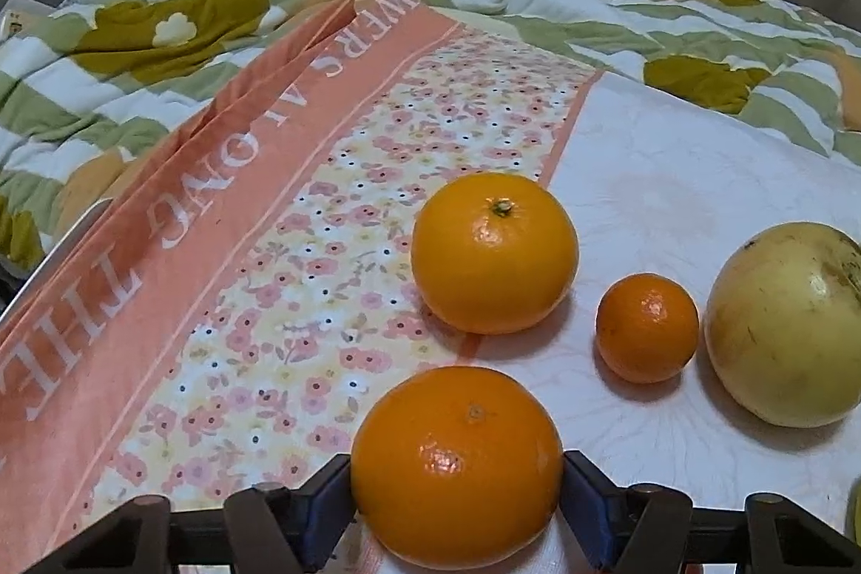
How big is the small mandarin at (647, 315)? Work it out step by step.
Actual span ≈ 3.7 cm
Endpoints: (647, 273), (647, 385)
Span in pixels = 385 - 273 = 112 px
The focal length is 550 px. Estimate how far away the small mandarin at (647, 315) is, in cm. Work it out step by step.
Depth = focal length · actual span / span in pixels = 550 · 3.7 / 112 = 18.2 cm
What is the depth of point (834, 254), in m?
0.15
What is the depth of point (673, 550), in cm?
8.0
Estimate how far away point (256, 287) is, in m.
0.22
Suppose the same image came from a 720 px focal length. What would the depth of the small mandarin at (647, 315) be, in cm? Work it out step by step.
Depth = focal length · actual span / span in pixels = 720 · 3.7 / 112 = 23.8 cm
